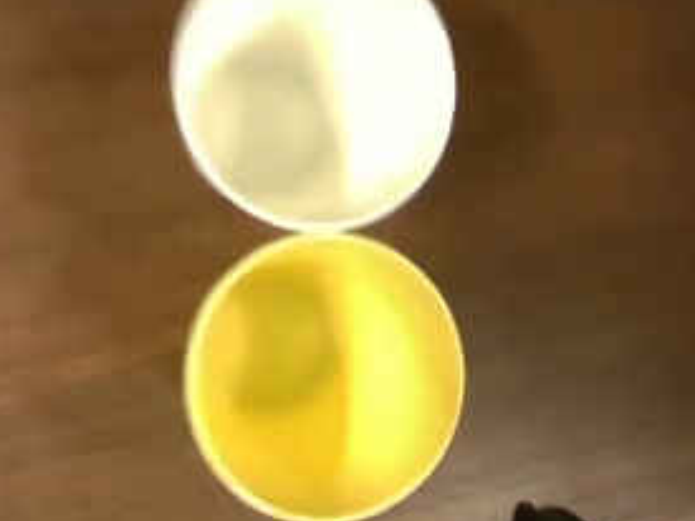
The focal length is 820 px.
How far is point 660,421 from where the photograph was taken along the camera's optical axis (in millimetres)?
349

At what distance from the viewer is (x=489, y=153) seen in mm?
326

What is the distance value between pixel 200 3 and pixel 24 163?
0.343 feet

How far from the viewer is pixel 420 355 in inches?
9.79

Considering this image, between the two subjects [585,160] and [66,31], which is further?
[585,160]

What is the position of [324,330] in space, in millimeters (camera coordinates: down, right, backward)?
(25, -9, -302)

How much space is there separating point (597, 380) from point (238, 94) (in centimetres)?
17.9

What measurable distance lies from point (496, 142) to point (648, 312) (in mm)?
92

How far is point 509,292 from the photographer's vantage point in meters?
0.329

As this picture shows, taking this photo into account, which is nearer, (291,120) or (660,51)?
(291,120)

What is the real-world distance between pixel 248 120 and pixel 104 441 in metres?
0.126

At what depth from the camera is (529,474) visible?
0.332m

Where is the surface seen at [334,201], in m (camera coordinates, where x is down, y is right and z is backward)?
(-0.022, -0.005, -0.298)

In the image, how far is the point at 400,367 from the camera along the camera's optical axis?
10.31 inches

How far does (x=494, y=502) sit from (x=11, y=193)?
21.4 centimetres

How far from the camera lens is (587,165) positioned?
13.31 inches

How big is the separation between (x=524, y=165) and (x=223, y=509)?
17.3 cm

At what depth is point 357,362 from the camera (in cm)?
29.2

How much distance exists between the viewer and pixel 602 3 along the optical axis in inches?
13.37

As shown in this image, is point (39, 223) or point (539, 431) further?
point (539, 431)

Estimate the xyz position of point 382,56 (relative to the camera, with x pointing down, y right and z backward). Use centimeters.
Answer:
(-6.2, 1.0, -25.0)
